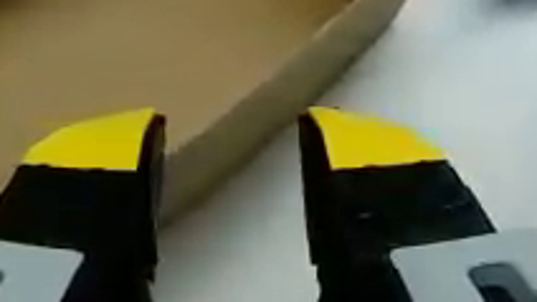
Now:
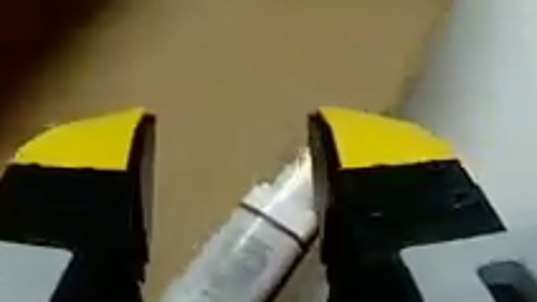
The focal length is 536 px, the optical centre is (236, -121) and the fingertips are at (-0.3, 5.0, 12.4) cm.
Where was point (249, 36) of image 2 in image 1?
[126, 58]
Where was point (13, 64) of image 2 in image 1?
out of view
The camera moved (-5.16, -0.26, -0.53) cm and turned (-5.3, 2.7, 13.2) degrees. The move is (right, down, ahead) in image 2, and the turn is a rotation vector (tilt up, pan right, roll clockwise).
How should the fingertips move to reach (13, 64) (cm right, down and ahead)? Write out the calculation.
Same point in image 1: out of view, so can't triangulate
Depth ≈ 21.9 cm
Right of the camera ≈ -10.2 cm
Down from the camera ≈ 8.4 cm
From the fingertips = (right, down, depth) − fingertips = (-10.2, 8.4, 21.9) − (-0.3, 5.0, 12.4) = (-9.9, 3.4, 9.5) cm
Between the fingers? no
